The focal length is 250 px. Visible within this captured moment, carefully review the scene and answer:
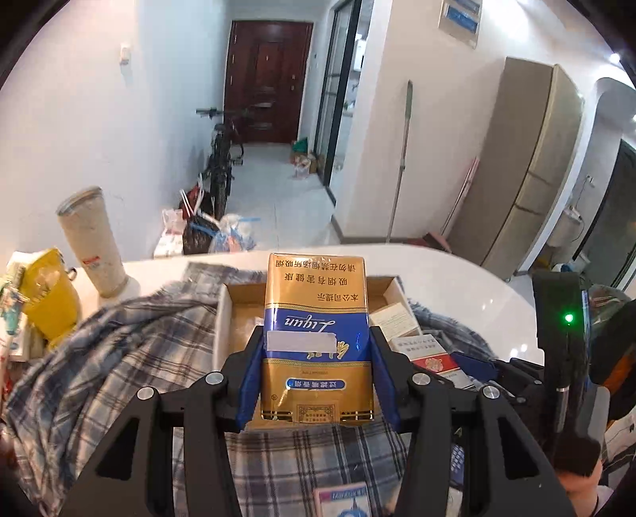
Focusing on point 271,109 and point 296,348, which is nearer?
point 296,348

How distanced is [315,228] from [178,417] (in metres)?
1.860

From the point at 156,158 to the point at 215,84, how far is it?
198.1 cm

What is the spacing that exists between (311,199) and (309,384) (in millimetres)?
2259

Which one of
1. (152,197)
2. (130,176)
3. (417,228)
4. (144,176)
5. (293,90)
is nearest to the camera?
(130,176)

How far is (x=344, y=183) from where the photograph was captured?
1.628 m

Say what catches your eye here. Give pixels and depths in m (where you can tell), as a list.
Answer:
- tall white cup (93, 242)
- open cardboard box (228, 302): 0.300 m
- yellow bag (52, 294)

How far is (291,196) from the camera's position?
225.5cm

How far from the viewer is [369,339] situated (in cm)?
10.7

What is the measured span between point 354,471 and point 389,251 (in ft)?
1.335

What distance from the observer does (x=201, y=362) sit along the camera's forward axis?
0.257 metres

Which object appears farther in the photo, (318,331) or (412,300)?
(412,300)

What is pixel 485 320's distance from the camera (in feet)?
1.232

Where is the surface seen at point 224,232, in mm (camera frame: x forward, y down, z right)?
(1393, -220, -561)

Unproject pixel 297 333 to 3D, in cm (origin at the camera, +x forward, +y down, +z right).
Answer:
(10.4, 2.8, -0.9)

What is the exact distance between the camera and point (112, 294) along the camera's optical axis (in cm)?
29.3

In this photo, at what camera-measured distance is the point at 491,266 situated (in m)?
1.496

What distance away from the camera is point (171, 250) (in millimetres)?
1213
